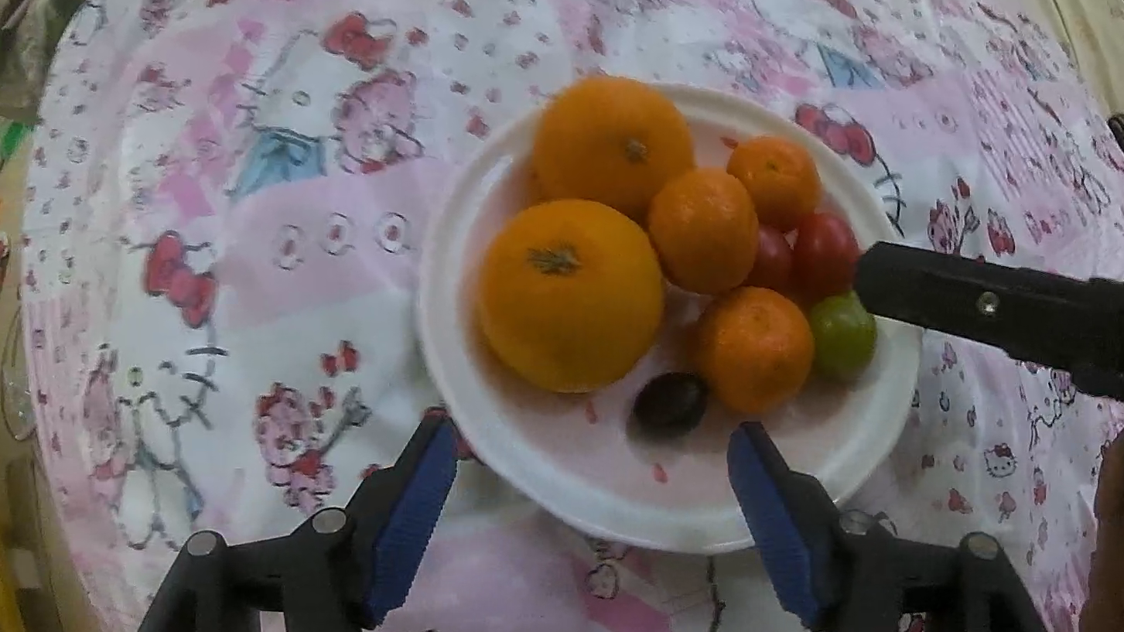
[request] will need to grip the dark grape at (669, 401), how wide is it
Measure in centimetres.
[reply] 2.6 cm
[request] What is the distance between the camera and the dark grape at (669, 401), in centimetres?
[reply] 16.0 cm
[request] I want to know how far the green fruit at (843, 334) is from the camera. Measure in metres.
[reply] 0.158 m
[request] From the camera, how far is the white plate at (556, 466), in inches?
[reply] 5.6 in
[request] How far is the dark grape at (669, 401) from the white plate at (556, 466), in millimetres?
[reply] 45 mm
